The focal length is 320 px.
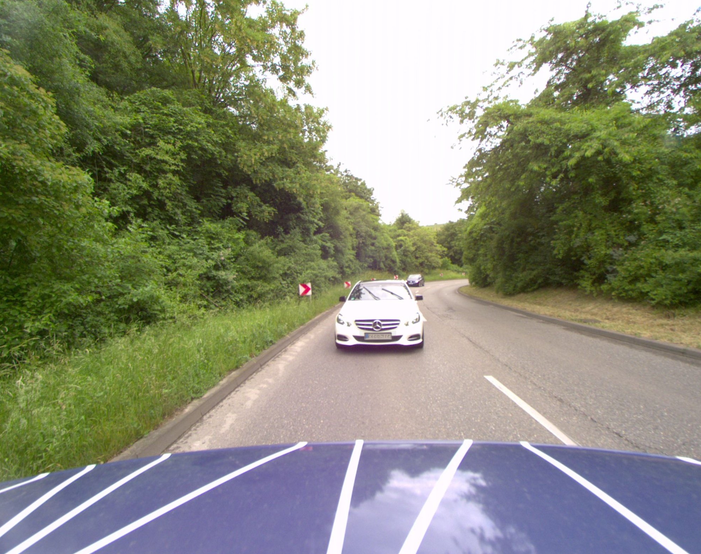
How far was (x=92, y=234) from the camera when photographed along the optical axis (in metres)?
5.10

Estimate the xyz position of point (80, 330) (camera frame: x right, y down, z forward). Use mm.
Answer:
(-4706, 930, 5751)

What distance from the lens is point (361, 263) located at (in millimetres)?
34512

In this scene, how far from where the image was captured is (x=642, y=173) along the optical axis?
29.2 feet

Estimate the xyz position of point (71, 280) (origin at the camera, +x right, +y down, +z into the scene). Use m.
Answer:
(-4.36, 0.06, 5.17)

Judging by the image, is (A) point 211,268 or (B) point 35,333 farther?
(A) point 211,268

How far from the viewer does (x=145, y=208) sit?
872 cm

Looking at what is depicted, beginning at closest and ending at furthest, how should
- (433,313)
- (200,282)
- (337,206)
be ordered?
(200,282) → (433,313) → (337,206)

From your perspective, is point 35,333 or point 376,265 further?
point 376,265

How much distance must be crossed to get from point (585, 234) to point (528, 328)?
150 inches

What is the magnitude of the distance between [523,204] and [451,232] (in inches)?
2402

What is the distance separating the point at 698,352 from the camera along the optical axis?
5437mm

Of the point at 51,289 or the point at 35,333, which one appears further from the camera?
the point at 51,289

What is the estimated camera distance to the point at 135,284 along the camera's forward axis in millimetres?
7430

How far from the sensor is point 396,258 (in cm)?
4642

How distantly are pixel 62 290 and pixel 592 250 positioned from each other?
43.2 feet

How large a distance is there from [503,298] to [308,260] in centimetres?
1174

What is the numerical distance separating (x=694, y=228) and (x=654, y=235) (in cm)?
81

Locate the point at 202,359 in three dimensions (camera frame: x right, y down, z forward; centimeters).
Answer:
(-215, 121, 475)

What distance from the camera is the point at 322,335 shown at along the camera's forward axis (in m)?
9.19

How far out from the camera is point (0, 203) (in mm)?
3471

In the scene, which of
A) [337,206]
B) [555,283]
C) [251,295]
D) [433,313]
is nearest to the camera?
[251,295]

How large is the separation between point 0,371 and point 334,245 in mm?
21799
